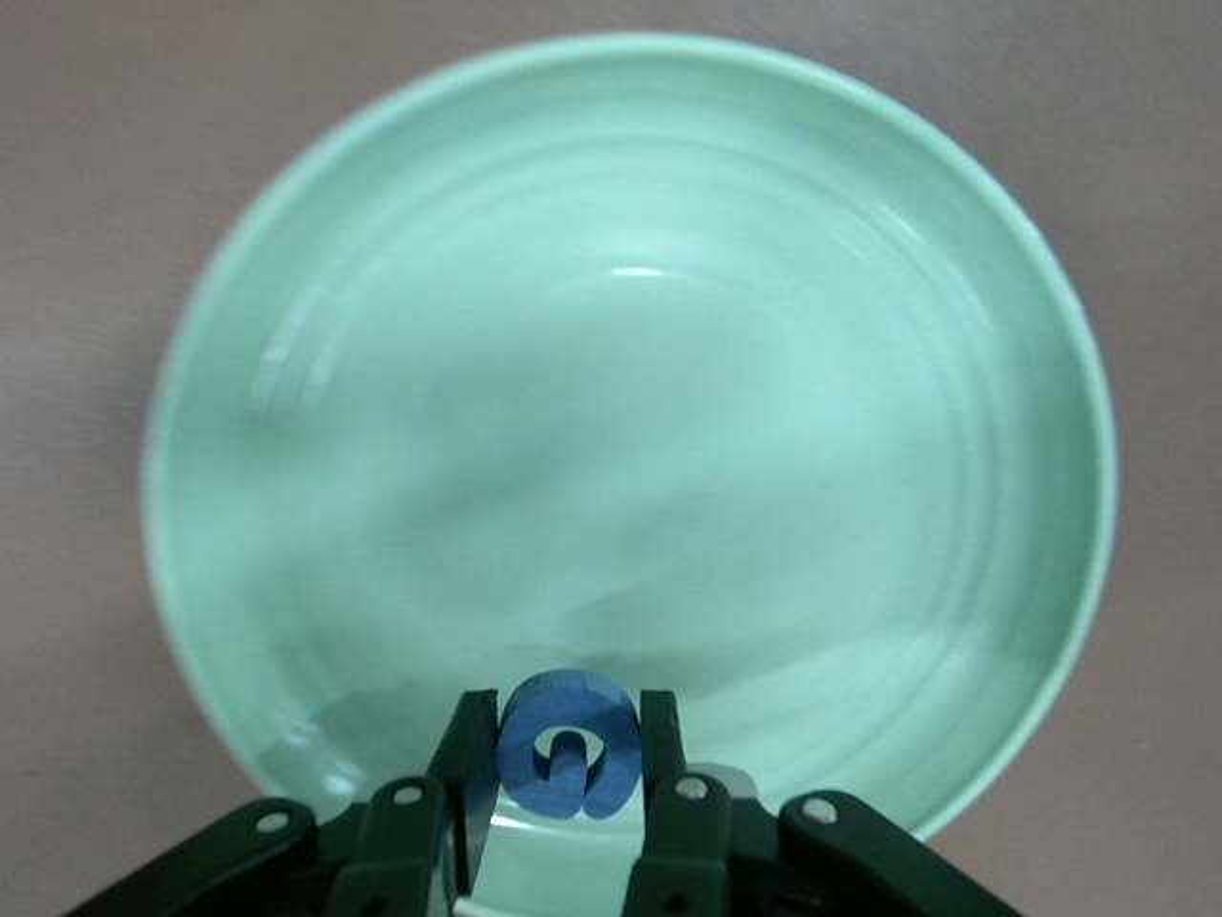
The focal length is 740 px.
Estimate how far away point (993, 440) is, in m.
0.17
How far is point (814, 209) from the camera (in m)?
0.15
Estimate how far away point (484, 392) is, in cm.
16.7
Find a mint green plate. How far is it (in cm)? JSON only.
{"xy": [634, 358], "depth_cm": 16.5}
